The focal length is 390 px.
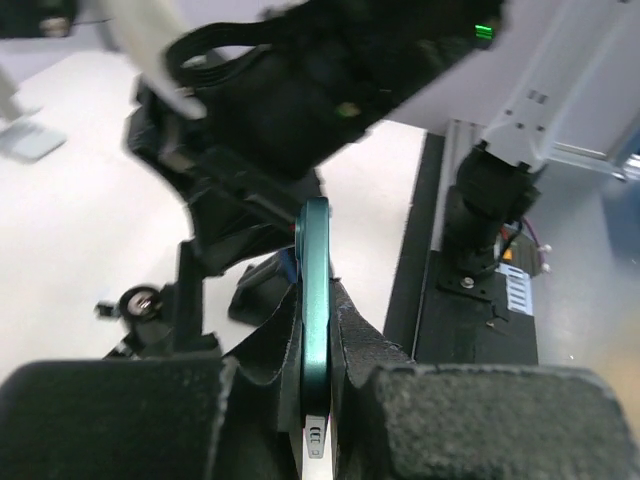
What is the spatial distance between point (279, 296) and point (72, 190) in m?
0.33

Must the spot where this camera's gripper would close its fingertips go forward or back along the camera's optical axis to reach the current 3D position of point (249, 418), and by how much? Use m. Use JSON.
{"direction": "back", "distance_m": 0.102}

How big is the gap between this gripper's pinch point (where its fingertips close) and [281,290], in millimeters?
277

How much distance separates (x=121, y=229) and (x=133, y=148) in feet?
1.23

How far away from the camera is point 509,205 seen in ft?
1.39

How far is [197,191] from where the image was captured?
0.18 metres

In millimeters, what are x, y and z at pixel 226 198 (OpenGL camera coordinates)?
(-45, 22, -184)

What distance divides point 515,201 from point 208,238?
1.123 feet

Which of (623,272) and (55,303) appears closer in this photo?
(55,303)

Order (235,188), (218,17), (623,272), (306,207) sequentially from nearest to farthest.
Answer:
1. (306,207)
2. (235,188)
3. (623,272)
4. (218,17)

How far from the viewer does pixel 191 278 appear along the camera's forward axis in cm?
22.9

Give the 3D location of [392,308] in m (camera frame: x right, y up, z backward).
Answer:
(0.081, -0.072, -0.455)

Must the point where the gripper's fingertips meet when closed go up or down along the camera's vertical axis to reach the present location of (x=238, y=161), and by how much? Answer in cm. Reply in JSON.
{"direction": "up", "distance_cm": 5.2}

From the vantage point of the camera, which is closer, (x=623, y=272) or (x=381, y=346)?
(x=381, y=346)

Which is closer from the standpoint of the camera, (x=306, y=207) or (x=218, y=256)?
(x=306, y=207)

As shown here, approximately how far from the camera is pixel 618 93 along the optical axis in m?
0.62

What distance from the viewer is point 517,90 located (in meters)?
0.38

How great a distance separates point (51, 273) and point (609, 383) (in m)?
0.62

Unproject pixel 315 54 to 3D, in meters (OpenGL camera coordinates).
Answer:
(-0.003, 0.073, -0.148)

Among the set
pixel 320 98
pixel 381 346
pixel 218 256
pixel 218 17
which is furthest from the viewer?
pixel 218 17

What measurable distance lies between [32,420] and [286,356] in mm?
52

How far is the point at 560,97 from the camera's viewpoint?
1.169 feet

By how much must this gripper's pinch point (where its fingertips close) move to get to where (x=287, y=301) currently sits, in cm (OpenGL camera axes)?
(-0.9, 0.0, 3.0)

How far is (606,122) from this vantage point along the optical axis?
658 mm

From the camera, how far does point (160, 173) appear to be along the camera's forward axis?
16.9 cm

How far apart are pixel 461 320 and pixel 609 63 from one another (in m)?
0.49

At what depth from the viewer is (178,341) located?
0.685 feet
